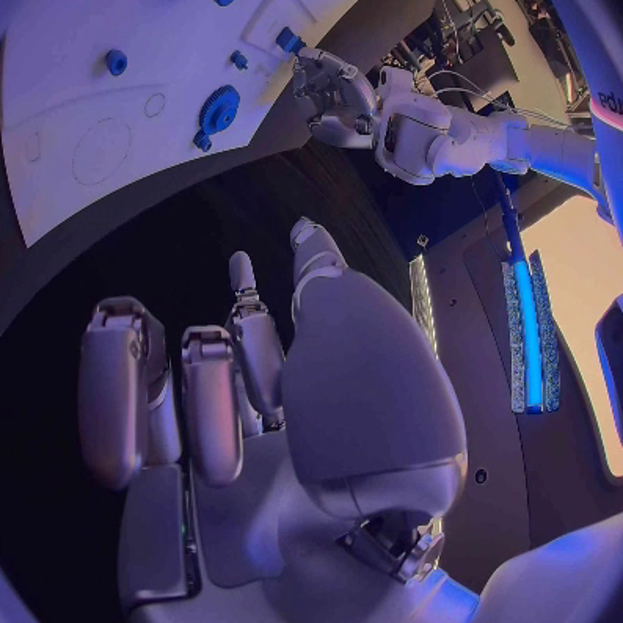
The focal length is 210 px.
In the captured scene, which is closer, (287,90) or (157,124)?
(157,124)

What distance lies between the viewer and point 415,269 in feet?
9.757

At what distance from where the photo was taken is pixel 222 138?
0.911 feet

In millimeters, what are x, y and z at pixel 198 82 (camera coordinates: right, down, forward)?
(-116, -194, 151)

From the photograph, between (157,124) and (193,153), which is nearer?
(157,124)

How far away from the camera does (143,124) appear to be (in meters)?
0.134

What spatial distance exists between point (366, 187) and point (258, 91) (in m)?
2.757

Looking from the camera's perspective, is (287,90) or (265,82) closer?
(265,82)

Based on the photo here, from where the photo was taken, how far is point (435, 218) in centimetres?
269.7

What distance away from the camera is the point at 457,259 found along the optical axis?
240.9cm

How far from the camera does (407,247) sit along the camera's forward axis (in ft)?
10.065

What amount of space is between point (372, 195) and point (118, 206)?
118.94 inches

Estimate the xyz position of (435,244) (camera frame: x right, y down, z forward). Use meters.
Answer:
(1.927, -0.820, 2.905)

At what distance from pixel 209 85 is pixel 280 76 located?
5.61 inches

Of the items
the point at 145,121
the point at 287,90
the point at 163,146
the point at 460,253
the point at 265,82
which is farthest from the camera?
the point at 460,253

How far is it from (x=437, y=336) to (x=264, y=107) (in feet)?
7.842

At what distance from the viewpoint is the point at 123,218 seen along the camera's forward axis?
21.0 centimetres

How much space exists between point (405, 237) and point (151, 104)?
336.3cm

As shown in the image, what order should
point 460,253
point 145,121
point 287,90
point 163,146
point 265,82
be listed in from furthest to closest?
point 460,253 > point 287,90 > point 265,82 > point 163,146 > point 145,121

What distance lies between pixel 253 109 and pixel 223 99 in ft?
0.340

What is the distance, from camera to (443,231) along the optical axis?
2767 millimetres

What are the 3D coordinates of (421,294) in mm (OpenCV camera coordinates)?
(1474, -178, 2628)

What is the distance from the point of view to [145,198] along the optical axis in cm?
23.1
